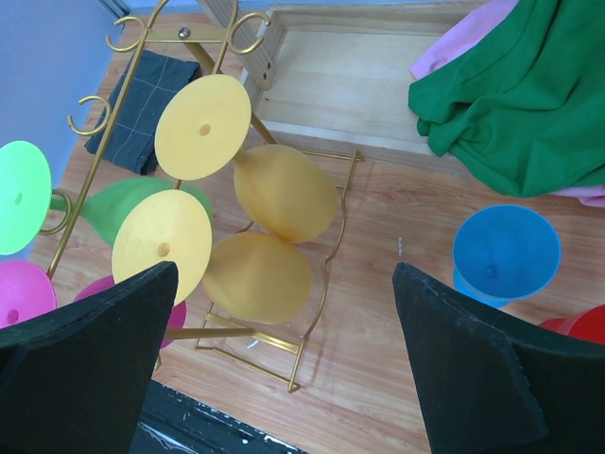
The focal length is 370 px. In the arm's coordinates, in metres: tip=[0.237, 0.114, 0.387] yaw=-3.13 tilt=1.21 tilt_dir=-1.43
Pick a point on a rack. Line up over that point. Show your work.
Rack: at (326, 274)
Where the gripper would land: (387, 323)
Error right in the image: about -0.081 m
Error up in the image: about 0.070 m
Image right, in the arm's axes = (cos(yaw), sin(yaw)) = (cos(-3.13), sin(-3.13)) = (-1.000, -0.012)
Image up, in the arm's axes = (-sin(yaw), cos(yaw)) = (0.012, -1.000)
Move = error right * image right + error up * image up = -0.081 * (-1.000, -0.012) + 0.070 * (0.012, -1.000) = (0.082, -0.069) m
Target = tip + move = (0.237, 0.114) + (0.082, -0.069) = (0.319, 0.045) m
Length of the move = sqrt(0.082^2 + (-0.069)^2) = 0.107 m
Lined up before moving (within 0.02 m)? 0.107 >= 0.02, so no
